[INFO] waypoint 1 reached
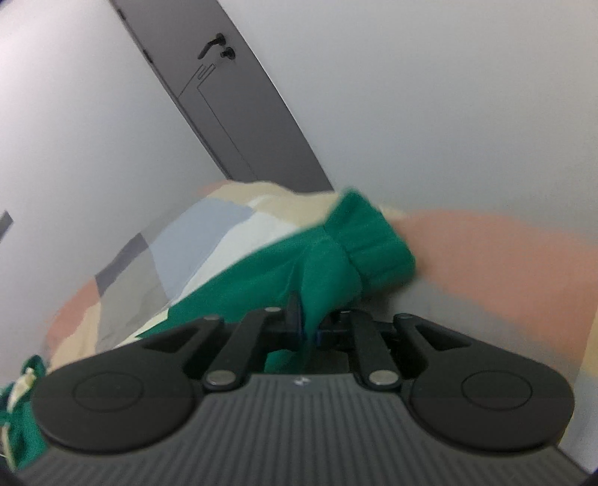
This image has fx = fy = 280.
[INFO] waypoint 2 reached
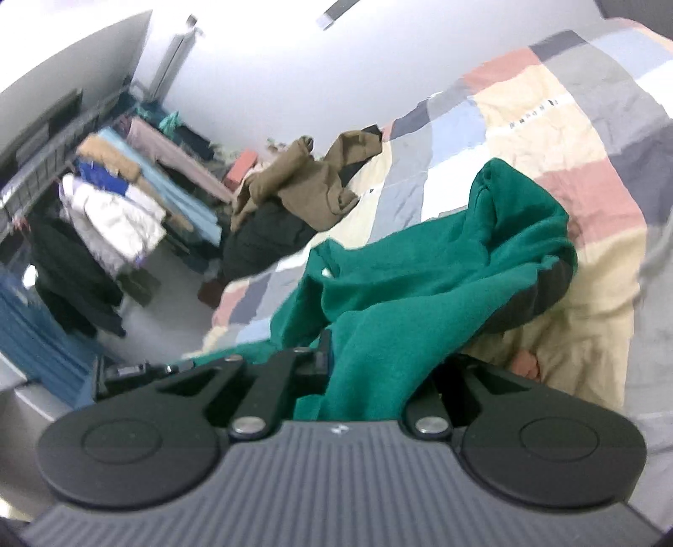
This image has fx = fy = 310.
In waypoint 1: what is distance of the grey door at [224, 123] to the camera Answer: Seen from the camera, the grey door at [224, 123] lies at a depth of 126.0 centimeters.
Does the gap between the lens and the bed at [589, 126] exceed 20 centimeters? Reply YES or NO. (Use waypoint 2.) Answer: YES
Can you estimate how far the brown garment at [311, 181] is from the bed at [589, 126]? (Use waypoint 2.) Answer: Between the bed at [589, 126] and the brown garment at [311, 181], the distance is 80.1 centimeters.
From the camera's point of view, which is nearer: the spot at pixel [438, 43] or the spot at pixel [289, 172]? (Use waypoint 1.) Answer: Of the two, the spot at pixel [438, 43] and the spot at pixel [289, 172], the one nearest the camera is the spot at pixel [438, 43].
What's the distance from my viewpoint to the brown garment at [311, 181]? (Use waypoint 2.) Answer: Along the camera's viewing axis, the brown garment at [311, 181] is 98.2 centimeters out.
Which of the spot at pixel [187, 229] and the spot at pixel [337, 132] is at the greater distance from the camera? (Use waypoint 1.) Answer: Given the spot at pixel [187, 229] and the spot at pixel [337, 132], the farther one from the lens is the spot at pixel [337, 132].
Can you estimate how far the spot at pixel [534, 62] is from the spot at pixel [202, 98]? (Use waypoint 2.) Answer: A string stretched from the spot at pixel [202, 98] to the spot at pixel [534, 62] would measure 233.9 centimeters.
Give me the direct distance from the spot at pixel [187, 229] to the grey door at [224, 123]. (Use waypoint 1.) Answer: The distance from the spot at pixel [187, 229] to the grey door at [224, 123] is 96.7 centimeters.
